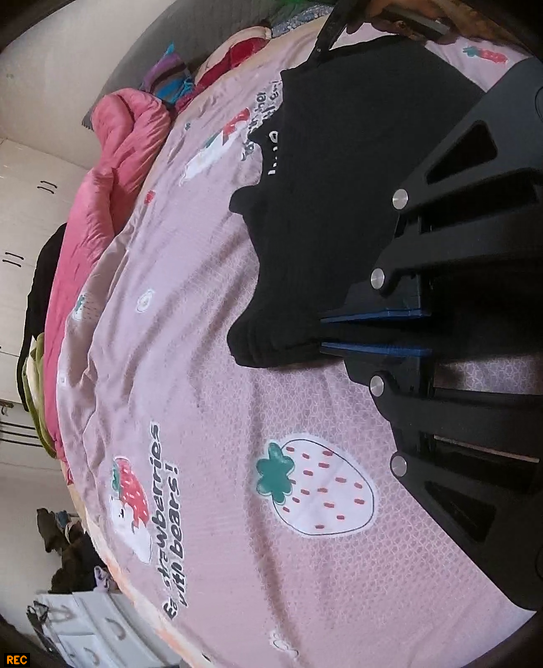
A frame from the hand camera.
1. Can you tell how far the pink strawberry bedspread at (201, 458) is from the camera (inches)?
About 7.0 inches.
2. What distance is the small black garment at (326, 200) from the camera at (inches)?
About 5.5 inches.
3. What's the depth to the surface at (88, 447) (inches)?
About 12.7 inches.
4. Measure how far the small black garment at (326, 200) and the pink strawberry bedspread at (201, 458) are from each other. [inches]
About 8.0 inches.
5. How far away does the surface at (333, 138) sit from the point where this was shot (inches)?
About 5.7 inches.
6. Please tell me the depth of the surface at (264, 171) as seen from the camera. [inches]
About 8.3 inches.
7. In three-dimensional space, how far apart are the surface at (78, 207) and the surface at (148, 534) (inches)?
About 33.3 inches.
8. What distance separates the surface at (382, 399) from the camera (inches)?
About 2.9 inches.
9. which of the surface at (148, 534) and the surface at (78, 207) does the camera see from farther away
The surface at (78, 207).
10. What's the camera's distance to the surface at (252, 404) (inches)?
About 6.3 inches.
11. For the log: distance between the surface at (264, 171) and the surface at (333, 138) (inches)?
About 3.3 inches.
